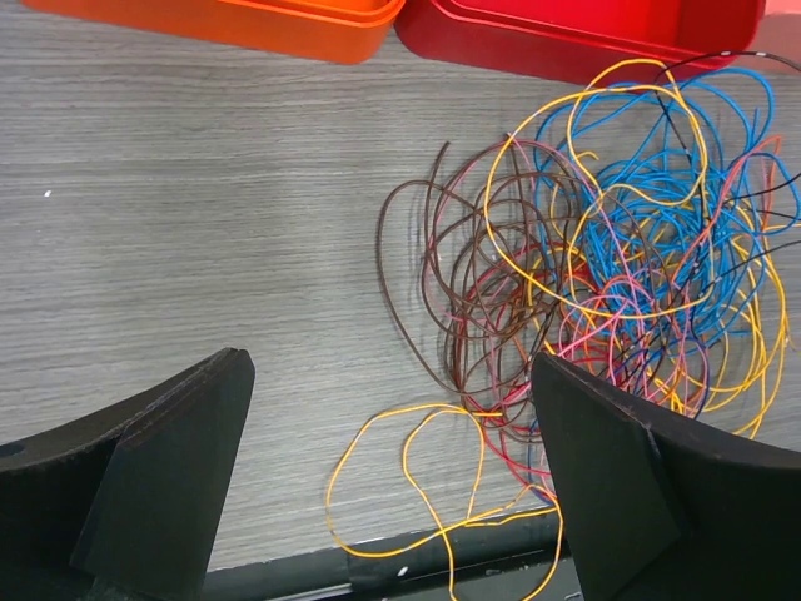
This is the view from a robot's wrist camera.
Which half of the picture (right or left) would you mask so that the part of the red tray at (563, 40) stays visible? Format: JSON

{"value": "left"}

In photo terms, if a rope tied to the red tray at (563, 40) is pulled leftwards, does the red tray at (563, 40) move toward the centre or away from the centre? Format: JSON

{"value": "toward the centre"}

